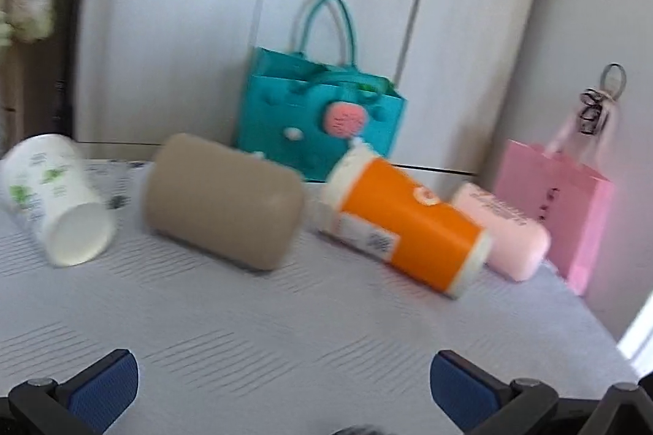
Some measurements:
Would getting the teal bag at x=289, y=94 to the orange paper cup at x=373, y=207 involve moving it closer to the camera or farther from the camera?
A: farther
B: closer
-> B
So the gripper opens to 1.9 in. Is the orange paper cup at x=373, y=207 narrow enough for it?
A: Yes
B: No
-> B
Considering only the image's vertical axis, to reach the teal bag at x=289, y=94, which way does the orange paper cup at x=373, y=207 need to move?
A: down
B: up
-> B
